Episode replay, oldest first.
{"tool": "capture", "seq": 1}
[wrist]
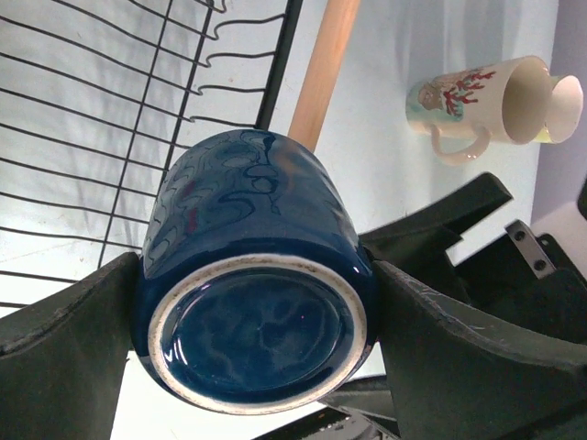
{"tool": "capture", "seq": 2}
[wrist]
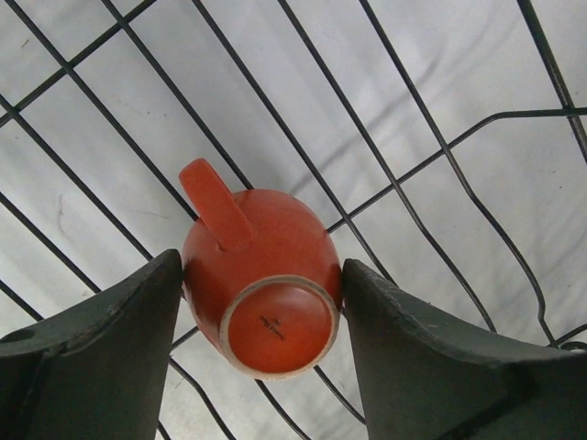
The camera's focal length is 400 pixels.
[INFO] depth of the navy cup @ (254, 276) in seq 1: 4 inches
